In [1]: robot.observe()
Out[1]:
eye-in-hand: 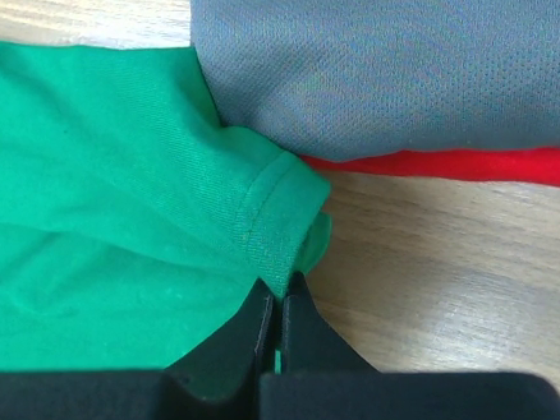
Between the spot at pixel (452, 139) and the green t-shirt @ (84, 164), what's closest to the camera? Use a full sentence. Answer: Between the spot at pixel (452, 139) and the green t-shirt @ (84, 164), the one closer to the camera is the spot at pixel (452, 139).
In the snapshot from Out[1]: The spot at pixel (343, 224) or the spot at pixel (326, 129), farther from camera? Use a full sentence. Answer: Of the spot at pixel (343, 224) and the spot at pixel (326, 129), the camera is farther from the spot at pixel (343, 224).
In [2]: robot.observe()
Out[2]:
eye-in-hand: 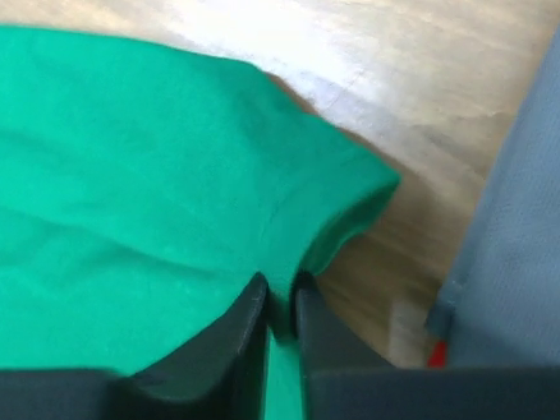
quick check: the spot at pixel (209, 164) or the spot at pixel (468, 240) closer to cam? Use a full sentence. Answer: Of the spot at pixel (209, 164) and the spot at pixel (468, 240), the lower depth value goes to the spot at pixel (468, 240).
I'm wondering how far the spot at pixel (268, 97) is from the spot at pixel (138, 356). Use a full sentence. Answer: The estimated distance from the spot at pixel (268, 97) to the spot at pixel (138, 356) is 13.5 centimeters.
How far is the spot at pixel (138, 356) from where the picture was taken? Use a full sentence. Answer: Along the camera's viewing axis, the spot at pixel (138, 356) is 23.8 centimeters out.
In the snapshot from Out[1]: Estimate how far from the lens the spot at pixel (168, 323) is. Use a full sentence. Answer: From where the picture was taken, the spot at pixel (168, 323) is about 23.1 centimeters away.
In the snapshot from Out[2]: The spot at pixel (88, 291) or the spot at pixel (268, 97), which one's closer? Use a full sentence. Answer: Comparing the spot at pixel (268, 97) and the spot at pixel (88, 291), the smaller distance from the camera belongs to the spot at pixel (268, 97).
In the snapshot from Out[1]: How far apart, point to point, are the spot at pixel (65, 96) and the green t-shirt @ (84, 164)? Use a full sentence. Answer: The green t-shirt @ (84, 164) lies at a distance from the spot at pixel (65, 96) of about 2.9 centimeters.
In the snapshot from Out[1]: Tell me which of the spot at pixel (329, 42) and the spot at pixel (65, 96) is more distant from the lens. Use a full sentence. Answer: Depth comparison of the spot at pixel (329, 42) and the spot at pixel (65, 96): the farther is the spot at pixel (65, 96).
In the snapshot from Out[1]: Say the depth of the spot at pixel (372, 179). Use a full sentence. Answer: The camera depth at the spot at pixel (372, 179) is 20.6 centimeters.
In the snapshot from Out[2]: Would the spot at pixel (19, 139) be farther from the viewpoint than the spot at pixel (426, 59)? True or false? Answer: True
